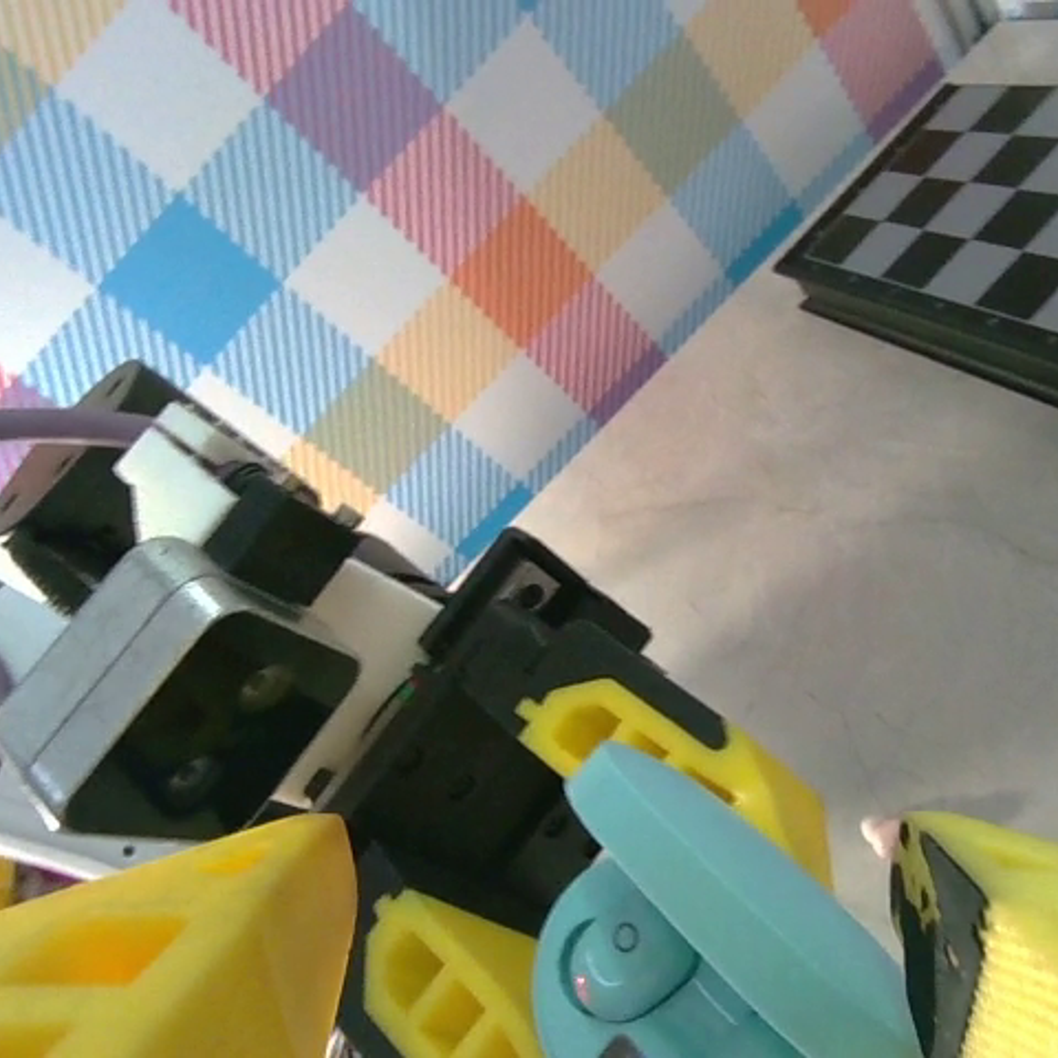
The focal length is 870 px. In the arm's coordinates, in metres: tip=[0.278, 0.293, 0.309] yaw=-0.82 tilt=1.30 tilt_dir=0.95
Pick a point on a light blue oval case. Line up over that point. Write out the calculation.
Light blue oval case: at (772, 968)
Where the gripper would land: (678, 892)
Gap right in the picture ≈ 0.008 m
Gap up in the picture ≈ -0.009 m
Picture right, in the arm's axes = (cos(yaw), sin(yaw)) = (cos(-0.82), sin(-0.82)) = (0.682, -0.731)
Picture up, in the arm's axes = (-sin(yaw), cos(yaw)) = (0.731, 0.682)
Move = gap right × picture right + gap up × picture up = 0.008 × (0.682, -0.731) + (-0.009) × (0.731, 0.682) = (-0.001, -0.012) m
Goal = tip + move = (0.278, 0.293) + (-0.001, -0.012) = (0.277, 0.281) m
Length of the move = √((-0.001)² + (-0.012)²) = 0.012 m
Lined up to begin with (within 0.02 m)? 0.012 < 0.02, so yes
